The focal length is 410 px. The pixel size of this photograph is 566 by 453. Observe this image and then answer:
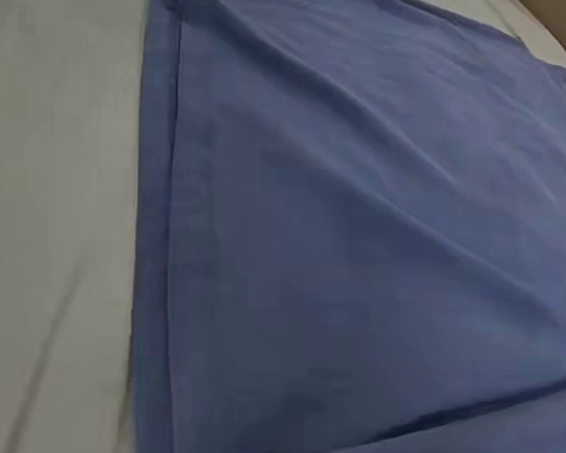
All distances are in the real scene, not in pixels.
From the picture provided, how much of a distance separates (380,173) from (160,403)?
16.9 cm

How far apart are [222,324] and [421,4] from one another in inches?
17.10

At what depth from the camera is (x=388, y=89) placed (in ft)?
0.95

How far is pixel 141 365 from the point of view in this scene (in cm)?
13.4

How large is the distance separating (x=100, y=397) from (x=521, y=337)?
0.22 metres

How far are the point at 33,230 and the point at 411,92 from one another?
0.885 feet

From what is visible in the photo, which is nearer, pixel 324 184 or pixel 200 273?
pixel 200 273

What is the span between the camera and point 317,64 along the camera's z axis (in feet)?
0.91

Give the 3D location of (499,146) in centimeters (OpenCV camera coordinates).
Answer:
(17.6, -6.9, 31.2)

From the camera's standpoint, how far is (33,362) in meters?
0.12

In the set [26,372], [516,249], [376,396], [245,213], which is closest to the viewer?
[26,372]

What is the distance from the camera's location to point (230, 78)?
239mm

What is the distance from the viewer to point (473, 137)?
301 millimetres

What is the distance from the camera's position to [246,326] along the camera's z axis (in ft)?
0.52

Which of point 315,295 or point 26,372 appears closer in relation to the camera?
point 26,372

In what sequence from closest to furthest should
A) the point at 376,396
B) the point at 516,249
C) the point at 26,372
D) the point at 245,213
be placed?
the point at 26,372
the point at 376,396
the point at 245,213
the point at 516,249

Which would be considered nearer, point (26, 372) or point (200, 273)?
point (26, 372)

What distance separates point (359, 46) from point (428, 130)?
93 millimetres

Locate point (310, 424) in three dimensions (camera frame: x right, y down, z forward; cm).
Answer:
(1.3, 7.4, 14.5)

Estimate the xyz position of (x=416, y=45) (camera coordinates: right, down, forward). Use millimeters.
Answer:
(127, -167, 356)

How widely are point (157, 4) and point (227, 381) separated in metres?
0.28

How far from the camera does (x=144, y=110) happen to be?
207mm

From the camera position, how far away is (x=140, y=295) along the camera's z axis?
149 millimetres
